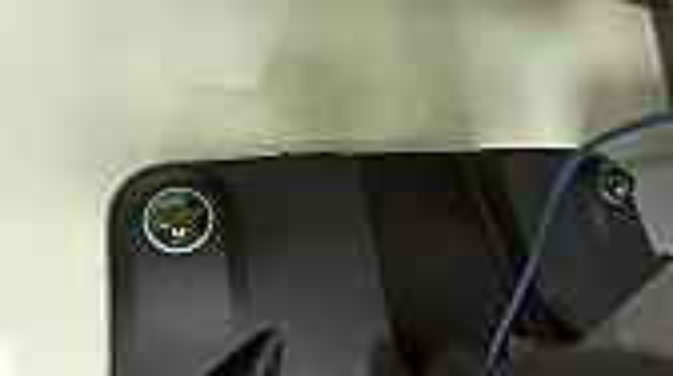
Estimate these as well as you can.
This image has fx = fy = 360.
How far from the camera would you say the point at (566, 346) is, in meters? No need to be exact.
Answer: 0.39
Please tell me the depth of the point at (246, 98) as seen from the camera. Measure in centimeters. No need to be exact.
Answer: 63
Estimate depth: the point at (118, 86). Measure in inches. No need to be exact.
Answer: 22
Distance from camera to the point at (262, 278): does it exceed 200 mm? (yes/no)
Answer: Yes
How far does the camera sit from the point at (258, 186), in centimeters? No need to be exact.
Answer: 33
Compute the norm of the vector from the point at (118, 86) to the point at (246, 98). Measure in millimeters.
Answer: 195
